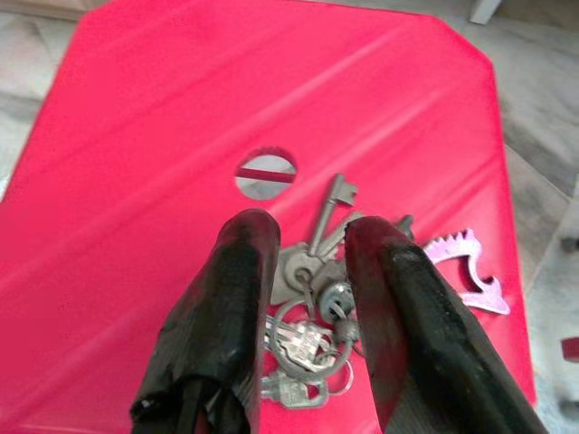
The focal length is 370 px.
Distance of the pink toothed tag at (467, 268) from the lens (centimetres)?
17.0 centimetres
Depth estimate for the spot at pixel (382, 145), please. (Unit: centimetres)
19.4 centimetres
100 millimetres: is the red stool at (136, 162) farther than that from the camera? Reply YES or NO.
YES
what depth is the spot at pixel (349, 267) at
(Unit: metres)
0.098 metres
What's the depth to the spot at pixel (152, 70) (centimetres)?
21.3 centimetres
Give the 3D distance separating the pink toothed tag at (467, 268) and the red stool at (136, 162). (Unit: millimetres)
174 millimetres
